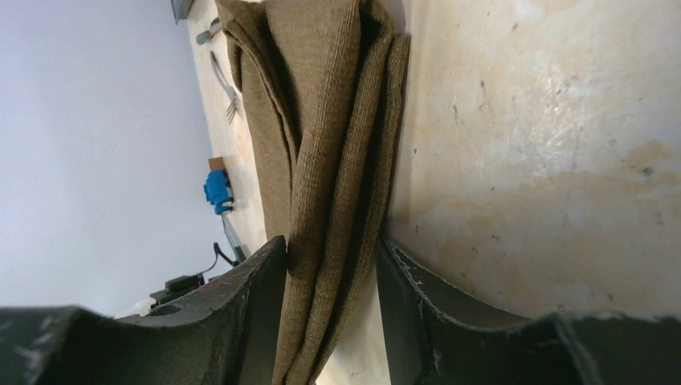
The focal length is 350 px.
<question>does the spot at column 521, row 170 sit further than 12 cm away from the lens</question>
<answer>no</answer>
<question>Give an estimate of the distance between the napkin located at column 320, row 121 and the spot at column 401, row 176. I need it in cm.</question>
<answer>They're about 3.6 cm apart.</answer>
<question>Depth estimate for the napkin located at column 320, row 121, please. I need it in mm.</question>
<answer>Its depth is about 125 mm.</answer>
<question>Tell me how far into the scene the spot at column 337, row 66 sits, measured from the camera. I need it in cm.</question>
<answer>That's 11.7 cm.</answer>
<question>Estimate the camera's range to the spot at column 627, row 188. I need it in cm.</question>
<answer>6.3 cm or so.</answer>
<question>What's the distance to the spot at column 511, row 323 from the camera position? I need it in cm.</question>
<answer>6.4 cm, roughly.</answer>
